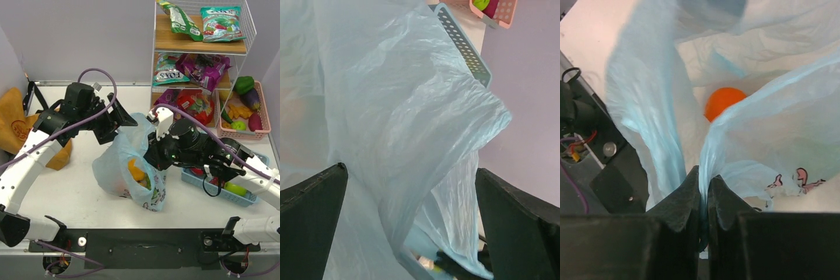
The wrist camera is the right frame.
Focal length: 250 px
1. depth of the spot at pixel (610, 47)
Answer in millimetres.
540
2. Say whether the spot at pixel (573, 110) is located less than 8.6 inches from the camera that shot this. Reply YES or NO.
NO
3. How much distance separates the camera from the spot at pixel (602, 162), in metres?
0.513
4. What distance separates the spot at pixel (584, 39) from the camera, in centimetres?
56.6
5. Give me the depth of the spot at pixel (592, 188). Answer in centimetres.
51.6
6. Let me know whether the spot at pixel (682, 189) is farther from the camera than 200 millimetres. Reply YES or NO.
NO
